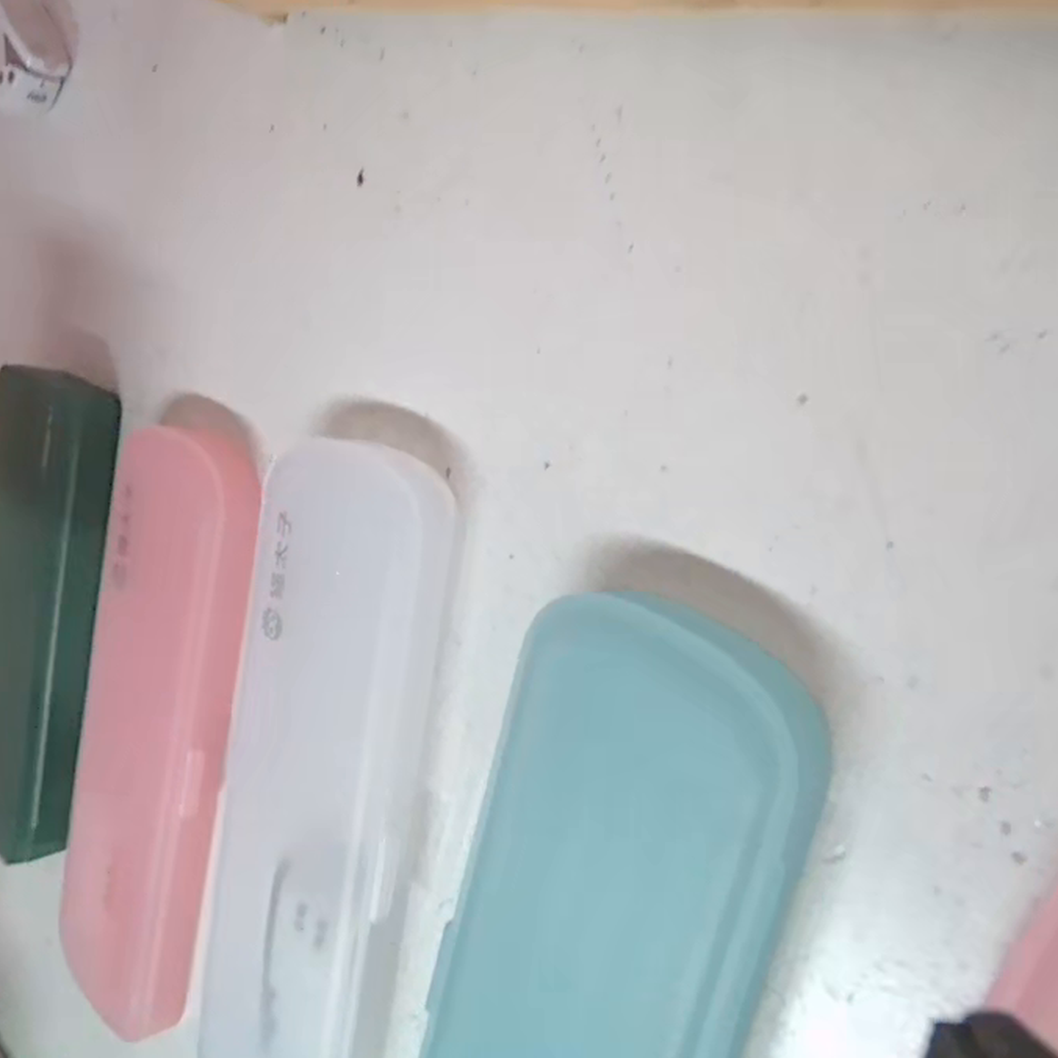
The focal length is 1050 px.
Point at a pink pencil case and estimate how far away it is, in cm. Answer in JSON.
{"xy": [176, 573], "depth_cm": 38.6}
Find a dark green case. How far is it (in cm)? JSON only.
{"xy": [50, 468], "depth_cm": 44.0}
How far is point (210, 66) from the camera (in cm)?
40.0
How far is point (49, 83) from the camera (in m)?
0.484
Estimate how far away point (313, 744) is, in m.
0.326
